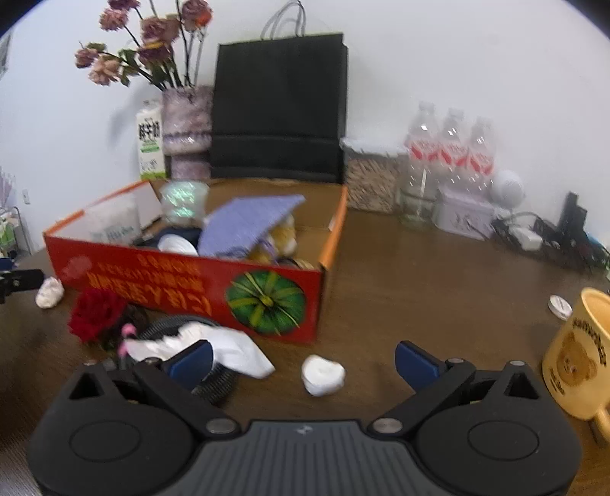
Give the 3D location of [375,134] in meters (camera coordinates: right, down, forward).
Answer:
(0.145, -0.291, 0.524)

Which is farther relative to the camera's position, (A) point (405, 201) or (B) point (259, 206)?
(A) point (405, 201)

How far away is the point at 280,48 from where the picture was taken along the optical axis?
0.38m

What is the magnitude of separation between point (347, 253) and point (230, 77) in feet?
1.32

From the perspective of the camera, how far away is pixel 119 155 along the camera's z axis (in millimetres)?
680

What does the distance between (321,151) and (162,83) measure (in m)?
0.39

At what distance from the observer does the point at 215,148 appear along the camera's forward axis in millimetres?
502

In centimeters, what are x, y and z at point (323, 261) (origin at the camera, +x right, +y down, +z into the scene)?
(1.2, -0.9, 18.4)

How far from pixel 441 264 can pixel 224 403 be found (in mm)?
311

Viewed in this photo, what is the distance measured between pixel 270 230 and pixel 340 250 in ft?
0.40

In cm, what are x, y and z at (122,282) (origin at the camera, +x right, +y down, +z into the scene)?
(-16.6, 0.6, 21.9)

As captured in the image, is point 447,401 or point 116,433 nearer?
point 116,433

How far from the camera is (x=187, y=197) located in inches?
11.68

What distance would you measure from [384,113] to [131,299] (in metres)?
0.55

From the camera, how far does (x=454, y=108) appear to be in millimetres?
444

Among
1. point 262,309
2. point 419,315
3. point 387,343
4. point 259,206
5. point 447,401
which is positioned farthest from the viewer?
point 259,206

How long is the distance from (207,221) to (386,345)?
0.23 meters

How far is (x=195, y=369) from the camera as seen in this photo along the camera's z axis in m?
0.11

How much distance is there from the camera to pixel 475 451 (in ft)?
0.14

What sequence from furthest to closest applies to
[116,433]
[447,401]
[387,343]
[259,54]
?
[259,54] > [387,343] > [447,401] > [116,433]

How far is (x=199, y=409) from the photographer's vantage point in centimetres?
6.2

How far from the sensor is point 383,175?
0.46 metres
